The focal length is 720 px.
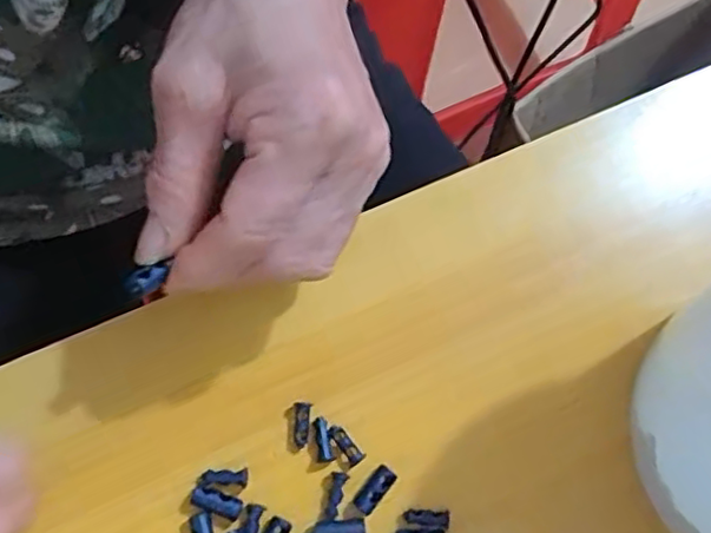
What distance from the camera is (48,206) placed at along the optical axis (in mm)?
364

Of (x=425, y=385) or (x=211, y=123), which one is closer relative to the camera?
(x=211, y=123)

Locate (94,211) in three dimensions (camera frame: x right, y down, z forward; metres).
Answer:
(-0.136, -0.029, 0.375)

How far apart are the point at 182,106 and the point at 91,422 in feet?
0.425

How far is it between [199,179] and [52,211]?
17.9cm

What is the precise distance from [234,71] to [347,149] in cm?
4.0

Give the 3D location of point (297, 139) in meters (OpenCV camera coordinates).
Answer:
(-0.016, -0.035, 0.200)

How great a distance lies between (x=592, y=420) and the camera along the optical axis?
296 millimetres

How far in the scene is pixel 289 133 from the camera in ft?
0.654

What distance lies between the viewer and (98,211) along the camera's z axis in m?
0.375

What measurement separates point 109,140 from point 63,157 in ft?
0.075

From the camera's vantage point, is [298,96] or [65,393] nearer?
[298,96]

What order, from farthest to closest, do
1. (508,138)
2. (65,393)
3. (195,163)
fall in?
(508,138) → (65,393) → (195,163)

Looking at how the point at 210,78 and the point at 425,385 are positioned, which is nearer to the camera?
the point at 210,78

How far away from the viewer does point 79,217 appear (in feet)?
1.222

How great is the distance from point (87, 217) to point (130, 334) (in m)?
0.120

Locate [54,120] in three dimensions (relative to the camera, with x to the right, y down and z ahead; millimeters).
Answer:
(-135, -65, 323)

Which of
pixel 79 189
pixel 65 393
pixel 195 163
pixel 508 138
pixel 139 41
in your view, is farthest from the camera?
pixel 508 138

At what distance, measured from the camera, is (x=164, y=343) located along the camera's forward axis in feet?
0.923

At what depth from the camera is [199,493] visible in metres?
0.258

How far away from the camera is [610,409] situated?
0.960 ft

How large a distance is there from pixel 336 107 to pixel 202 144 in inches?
1.78

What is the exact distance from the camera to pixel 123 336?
27.9 cm
